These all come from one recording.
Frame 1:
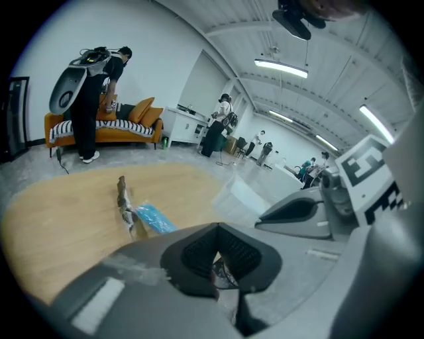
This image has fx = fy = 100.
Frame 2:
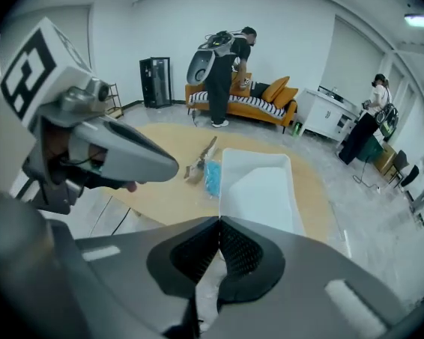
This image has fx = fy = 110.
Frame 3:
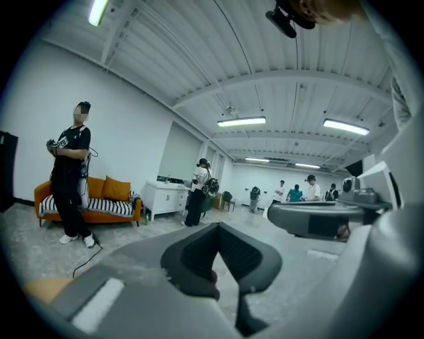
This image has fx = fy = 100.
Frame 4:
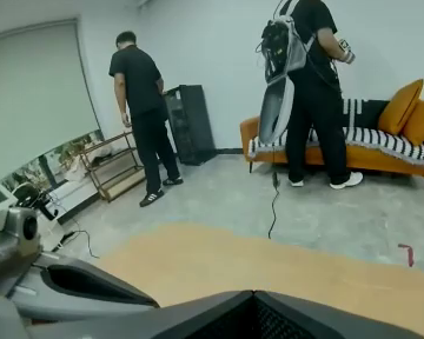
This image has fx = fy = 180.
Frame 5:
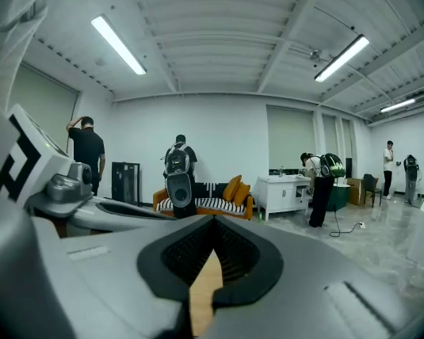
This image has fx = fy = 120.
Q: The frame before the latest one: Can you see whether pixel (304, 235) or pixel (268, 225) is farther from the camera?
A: Pixel (268, 225) is further away.
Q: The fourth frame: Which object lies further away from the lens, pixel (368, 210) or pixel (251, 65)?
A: That's pixel (251, 65).
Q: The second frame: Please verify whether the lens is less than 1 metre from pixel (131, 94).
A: No
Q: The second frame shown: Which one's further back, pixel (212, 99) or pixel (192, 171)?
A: Pixel (212, 99) sits farther back.
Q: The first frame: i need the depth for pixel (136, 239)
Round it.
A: About 0.2 metres.
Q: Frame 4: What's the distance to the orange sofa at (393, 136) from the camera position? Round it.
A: Roughly 0.9 metres.
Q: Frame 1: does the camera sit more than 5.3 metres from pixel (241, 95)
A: No
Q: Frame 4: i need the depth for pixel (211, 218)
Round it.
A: I'd say 1.3 metres.
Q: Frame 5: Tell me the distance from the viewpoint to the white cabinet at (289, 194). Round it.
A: Close to 2.0 metres.
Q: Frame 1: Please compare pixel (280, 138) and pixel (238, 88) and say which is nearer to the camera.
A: Should be pixel (238, 88).
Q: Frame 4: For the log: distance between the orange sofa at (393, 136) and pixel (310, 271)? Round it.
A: The distance is about 1.5 metres.
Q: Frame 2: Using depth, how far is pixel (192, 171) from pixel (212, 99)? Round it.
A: Approximately 1.3 metres.
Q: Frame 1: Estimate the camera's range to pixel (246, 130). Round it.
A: 5.1 metres, roughly.
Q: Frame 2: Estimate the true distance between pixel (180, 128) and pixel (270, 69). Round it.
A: About 2.0 metres.
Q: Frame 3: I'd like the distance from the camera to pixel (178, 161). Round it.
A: It's roughly 2.9 metres from the lens.
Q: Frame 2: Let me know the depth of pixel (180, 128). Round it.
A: The depth is 0.6 metres.
